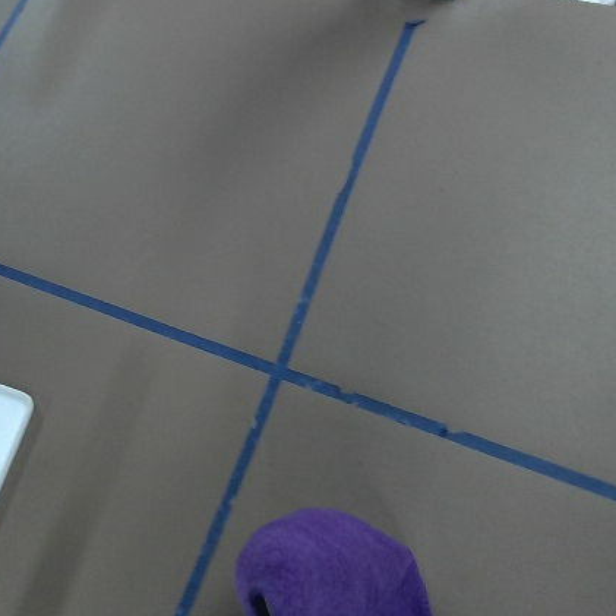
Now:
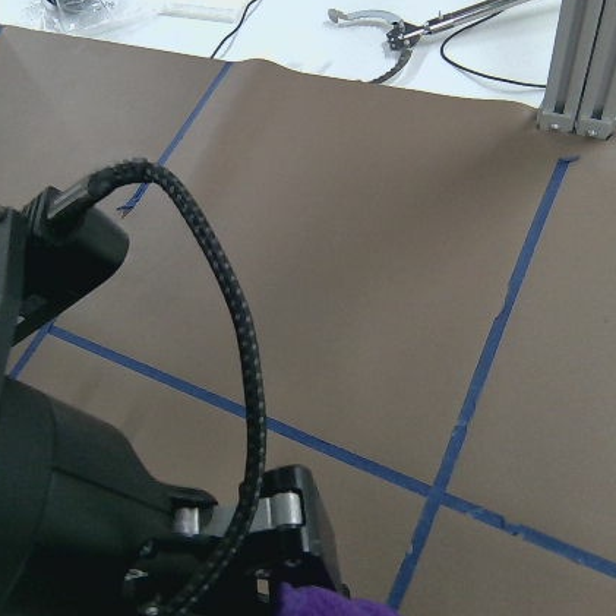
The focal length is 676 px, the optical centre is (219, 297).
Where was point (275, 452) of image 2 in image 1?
[125, 344]
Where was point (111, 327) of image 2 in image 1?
out of view
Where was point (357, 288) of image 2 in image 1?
[206, 170]
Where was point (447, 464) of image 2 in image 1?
[288, 341]
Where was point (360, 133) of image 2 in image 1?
[210, 0]
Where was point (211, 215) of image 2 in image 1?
[57, 97]
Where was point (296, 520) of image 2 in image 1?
moved
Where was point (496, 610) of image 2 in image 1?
[330, 472]
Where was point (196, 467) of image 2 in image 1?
[49, 363]
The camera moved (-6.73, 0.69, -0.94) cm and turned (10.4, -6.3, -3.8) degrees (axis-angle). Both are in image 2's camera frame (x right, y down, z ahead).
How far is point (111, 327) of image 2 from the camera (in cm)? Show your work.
Same point in image 1: out of view, so can't triangulate
Estimated depth ≈ 66.8 cm
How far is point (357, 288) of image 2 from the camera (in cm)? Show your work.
Same point in image 1: (206, 170)
Lens distortion: small
With the camera's turn undone = (206, 170) rotated by (-10.4, 6.3, 3.8) degrees = (285, 296)
Shift in x = 285 − 357 = -72 px
Pixels from centre = 285 − 219 = 66 px
Depth = (focal length × move right − pixels from centre × move ahead) / shift = (676 × (-6.73) − 66 × (-0.94)) / (-72) = (-4549.48 − (-62.04)) / (-72) = -4487.44 / (-72) = 62.3 cm
